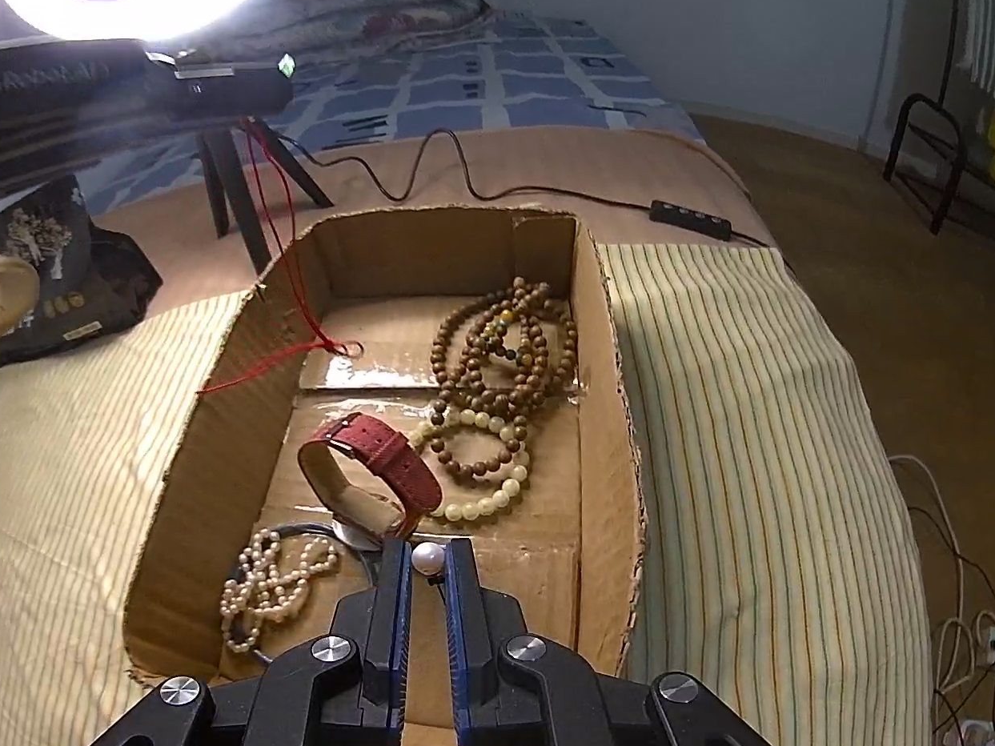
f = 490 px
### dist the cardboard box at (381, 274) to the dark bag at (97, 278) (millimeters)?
230 millimetres

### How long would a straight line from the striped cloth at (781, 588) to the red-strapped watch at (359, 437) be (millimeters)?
197 millimetres

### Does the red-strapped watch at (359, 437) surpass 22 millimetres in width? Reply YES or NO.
YES

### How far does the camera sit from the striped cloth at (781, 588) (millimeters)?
171 millimetres

